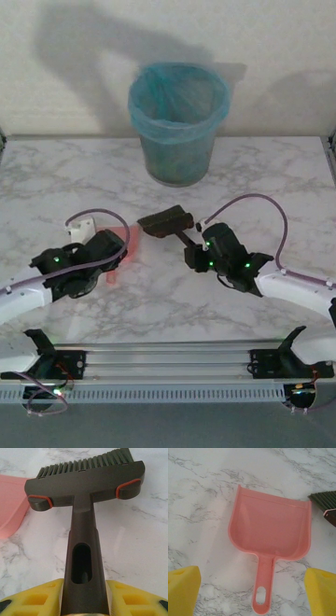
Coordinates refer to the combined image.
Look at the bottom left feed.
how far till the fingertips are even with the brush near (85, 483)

3.7 in.

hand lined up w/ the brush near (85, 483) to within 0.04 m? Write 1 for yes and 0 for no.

0

